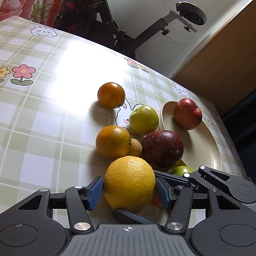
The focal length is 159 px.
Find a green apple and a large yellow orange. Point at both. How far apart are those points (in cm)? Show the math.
Green apple: pixel (143, 119), depth ≈ 22.6 cm
Large yellow orange: pixel (130, 183), depth ≈ 13.1 cm
Offset in the image plane ≈ 7.0 cm
Depth offset = 22.6 - 13.1 = 9.5 cm
Distance = √(offset in the image plane² + depth offset²) = √(7.0² + 9.5²) = 11.8 cm
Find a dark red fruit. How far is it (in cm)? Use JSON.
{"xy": [163, 148], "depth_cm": 19.4}
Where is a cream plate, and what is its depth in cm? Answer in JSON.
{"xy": [206, 145], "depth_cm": 35.6}
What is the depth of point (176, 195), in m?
0.10
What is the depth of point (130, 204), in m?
0.13
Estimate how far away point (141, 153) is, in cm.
21.0
